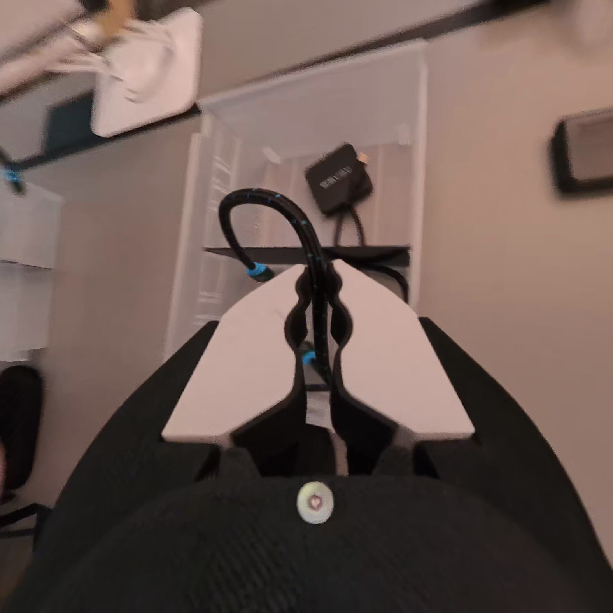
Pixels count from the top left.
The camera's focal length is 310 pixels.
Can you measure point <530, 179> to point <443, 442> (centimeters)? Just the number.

29.4

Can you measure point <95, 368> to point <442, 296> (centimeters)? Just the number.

49.6

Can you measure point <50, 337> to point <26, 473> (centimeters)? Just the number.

21.0

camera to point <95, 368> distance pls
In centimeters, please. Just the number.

49.1

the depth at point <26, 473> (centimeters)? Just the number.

53.1

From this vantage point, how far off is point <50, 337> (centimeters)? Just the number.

54.8

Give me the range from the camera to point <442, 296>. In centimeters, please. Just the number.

28.6

